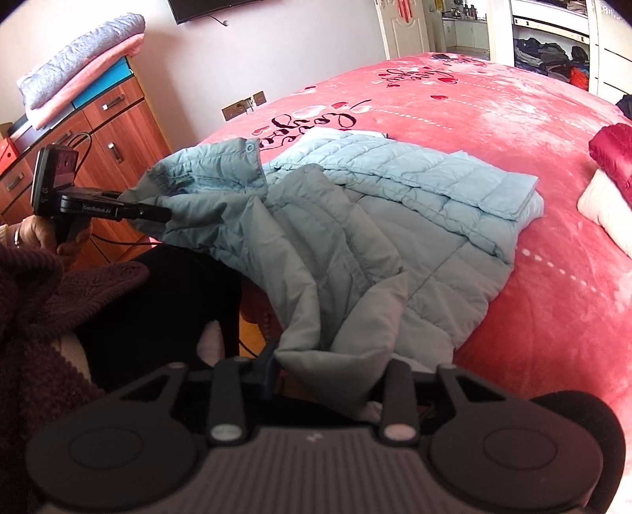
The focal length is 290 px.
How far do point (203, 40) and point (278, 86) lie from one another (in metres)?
0.627

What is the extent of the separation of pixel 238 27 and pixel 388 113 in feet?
4.672

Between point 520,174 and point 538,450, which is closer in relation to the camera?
point 538,450

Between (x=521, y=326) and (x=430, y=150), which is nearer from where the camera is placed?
(x=521, y=326)

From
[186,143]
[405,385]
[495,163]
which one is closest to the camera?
[405,385]

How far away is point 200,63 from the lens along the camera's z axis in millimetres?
1249

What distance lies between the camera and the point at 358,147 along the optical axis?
0.454m

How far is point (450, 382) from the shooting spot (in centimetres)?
7.4

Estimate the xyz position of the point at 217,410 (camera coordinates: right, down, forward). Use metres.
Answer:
(-0.023, 0.032, 0.063)

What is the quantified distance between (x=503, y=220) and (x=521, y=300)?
0.296 ft

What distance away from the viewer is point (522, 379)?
198 millimetres

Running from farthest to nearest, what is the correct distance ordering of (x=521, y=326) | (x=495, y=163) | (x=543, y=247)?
1. (x=495, y=163)
2. (x=543, y=247)
3. (x=521, y=326)

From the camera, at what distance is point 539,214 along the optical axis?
305 mm

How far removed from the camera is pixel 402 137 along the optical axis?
0.512 m

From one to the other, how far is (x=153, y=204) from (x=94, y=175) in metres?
1.031

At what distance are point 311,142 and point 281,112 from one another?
0.357 meters

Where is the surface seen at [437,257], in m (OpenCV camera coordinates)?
(0.119, -0.017, 0.269)

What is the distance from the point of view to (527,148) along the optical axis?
0.420 metres

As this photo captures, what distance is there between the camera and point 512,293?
0.254 metres

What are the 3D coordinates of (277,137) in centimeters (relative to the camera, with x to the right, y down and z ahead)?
(-8.7, -32.5, 63.7)

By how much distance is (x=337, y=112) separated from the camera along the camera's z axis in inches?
26.60

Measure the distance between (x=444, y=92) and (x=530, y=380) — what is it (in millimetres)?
797
